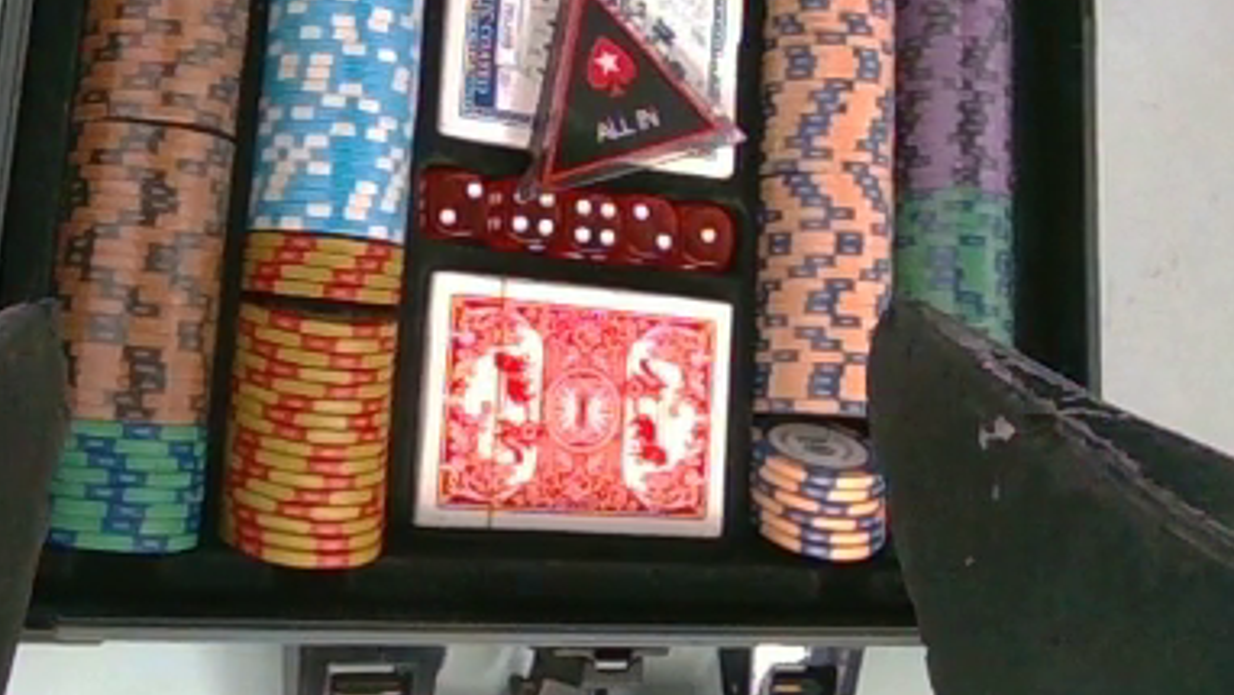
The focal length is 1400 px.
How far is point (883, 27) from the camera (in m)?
0.406
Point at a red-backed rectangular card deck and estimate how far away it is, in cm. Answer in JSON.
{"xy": [573, 395], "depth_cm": 36.9}
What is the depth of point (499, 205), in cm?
37.4
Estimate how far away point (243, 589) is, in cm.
31.5
